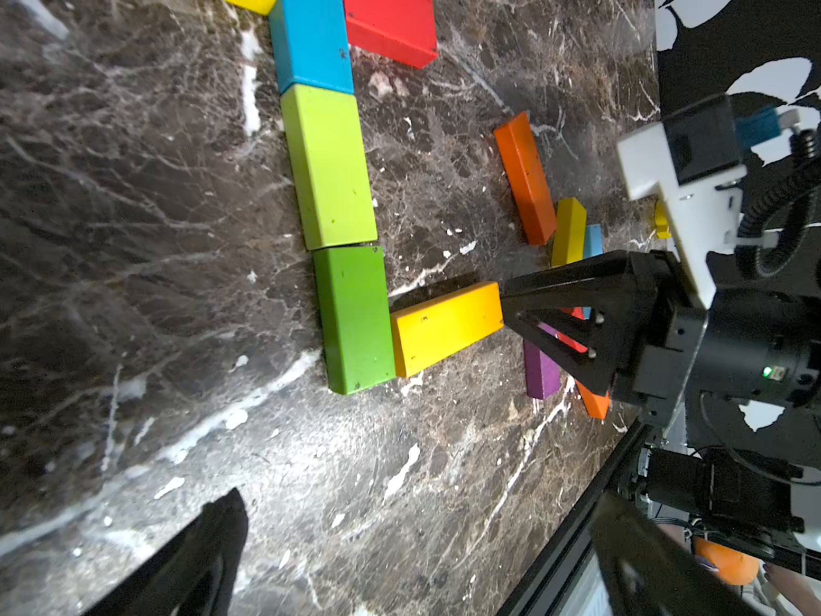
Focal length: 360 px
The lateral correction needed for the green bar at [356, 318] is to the left.
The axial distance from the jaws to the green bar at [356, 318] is 3.1 in.
